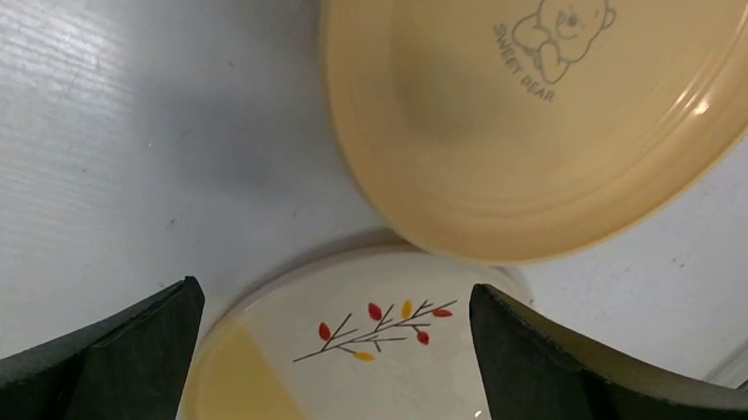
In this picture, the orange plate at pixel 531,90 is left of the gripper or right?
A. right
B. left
A. right
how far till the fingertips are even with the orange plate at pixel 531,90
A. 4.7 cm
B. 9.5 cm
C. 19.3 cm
B. 9.5 cm
